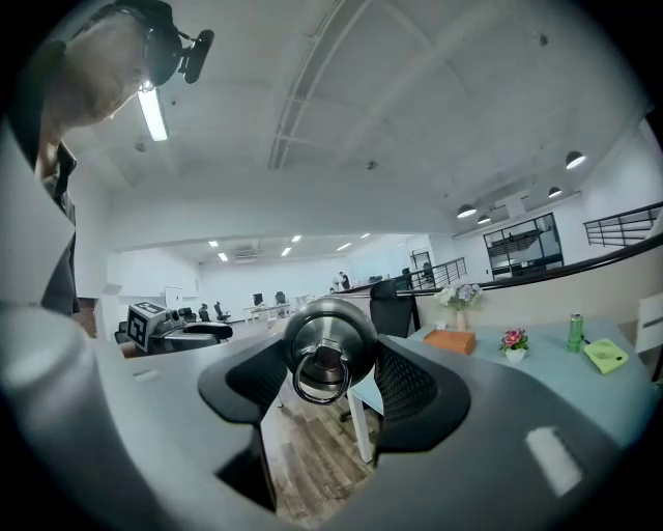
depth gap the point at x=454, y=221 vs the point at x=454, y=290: 4.77 m
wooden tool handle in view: false
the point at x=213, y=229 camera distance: 1.94 m
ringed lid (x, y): x=329, y=347
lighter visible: false
